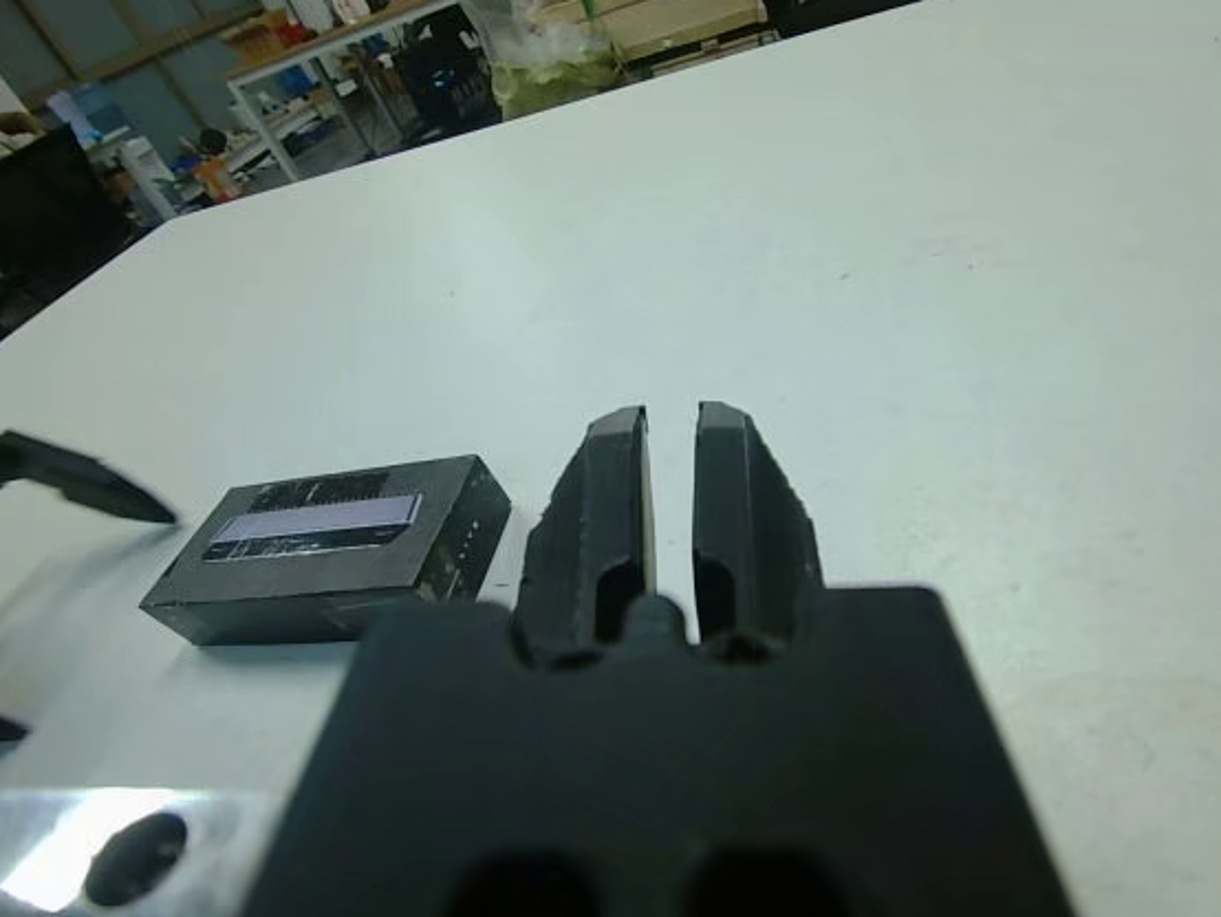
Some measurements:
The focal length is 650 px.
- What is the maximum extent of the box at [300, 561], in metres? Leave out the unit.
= 0.122
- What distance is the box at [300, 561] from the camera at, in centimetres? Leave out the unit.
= 21.4
